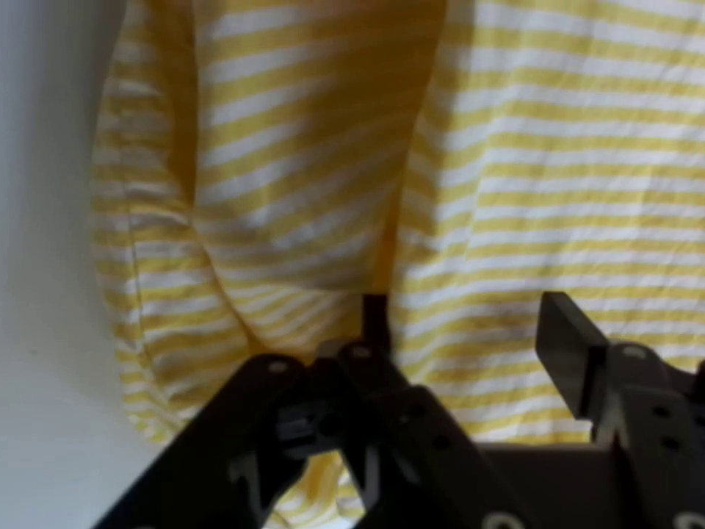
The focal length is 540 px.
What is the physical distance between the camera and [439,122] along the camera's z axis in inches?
4.57

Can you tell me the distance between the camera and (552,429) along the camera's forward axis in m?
0.168

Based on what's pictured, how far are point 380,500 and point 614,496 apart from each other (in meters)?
0.037

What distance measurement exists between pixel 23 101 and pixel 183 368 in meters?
0.081

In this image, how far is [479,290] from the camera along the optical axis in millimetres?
147

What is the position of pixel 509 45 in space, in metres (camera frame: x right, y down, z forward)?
(0.033, -0.046, 0.113)

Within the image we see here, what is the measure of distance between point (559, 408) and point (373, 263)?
8.0 cm

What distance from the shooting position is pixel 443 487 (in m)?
0.075

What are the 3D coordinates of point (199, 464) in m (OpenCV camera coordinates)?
(-0.025, 0.033, 0.089)

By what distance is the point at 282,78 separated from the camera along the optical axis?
0.399 feet

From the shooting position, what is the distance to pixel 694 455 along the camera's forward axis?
0.083m

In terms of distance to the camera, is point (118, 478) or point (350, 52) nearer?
point (350, 52)

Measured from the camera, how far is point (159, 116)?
131mm

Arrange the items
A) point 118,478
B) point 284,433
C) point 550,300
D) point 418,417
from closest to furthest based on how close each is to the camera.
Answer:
point 418,417, point 284,433, point 550,300, point 118,478

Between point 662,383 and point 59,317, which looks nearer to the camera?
point 662,383

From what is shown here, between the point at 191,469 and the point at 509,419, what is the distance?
107 mm

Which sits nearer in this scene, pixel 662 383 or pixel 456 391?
pixel 662 383

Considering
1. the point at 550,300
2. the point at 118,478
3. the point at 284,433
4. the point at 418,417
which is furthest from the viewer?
the point at 118,478

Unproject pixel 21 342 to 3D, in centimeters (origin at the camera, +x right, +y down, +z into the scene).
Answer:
(-10.2, 2.4, 16.9)

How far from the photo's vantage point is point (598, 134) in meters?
0.137

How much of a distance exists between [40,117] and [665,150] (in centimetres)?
17.0

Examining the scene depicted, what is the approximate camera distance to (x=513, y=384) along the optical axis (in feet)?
0.527

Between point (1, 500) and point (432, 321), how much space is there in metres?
0.167
